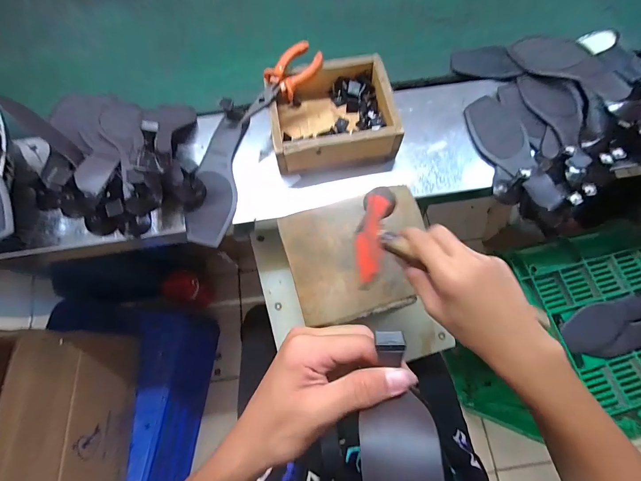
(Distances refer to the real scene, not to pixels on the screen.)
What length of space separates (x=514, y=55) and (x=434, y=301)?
50.9cm

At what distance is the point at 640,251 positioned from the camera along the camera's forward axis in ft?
2.167

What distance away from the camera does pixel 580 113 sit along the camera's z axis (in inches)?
19.09

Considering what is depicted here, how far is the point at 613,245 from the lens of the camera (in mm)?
686

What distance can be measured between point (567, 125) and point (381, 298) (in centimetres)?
39.7

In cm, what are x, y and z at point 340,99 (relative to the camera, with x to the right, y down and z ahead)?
(3.2, -22.5, 50.7)

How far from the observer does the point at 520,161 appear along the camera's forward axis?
0.475 m

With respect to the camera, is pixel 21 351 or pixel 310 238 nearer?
pixel 310 238

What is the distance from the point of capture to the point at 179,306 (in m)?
0.949

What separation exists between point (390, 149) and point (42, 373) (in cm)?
71.3

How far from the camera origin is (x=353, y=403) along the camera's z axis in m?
0.194

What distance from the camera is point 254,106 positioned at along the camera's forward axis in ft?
1.453

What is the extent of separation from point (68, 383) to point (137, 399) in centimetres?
23.5

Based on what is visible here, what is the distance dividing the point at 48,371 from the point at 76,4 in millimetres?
777

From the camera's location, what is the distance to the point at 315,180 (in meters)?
0.481

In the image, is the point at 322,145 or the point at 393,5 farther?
the point at 393,5

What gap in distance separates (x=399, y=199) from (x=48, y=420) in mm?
722

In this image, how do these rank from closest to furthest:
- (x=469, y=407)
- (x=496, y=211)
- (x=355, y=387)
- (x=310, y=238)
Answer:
(x=355, y=387) → (x=310, y=238) → (x=469, y=407) → (x=496, y=211)

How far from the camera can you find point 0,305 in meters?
1.001

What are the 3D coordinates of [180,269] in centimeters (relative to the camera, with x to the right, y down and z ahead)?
(-43.4, 8.8, 98.1)

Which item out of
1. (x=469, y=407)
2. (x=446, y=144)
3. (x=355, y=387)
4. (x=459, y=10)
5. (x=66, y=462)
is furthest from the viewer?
(x=469, y=407)

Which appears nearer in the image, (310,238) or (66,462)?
(310,238)

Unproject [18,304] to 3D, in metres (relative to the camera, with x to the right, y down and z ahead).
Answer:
(-1.013, 0.216, 1.063)
